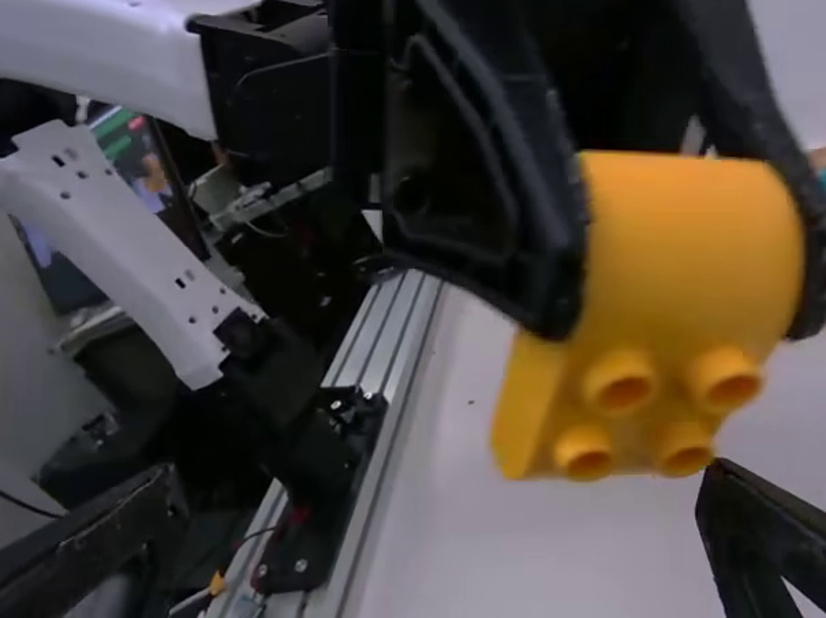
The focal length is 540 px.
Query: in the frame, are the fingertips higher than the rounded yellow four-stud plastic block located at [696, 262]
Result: no
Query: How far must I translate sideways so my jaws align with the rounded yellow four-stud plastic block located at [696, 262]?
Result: 1.3 in to the right
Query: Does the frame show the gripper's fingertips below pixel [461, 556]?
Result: no
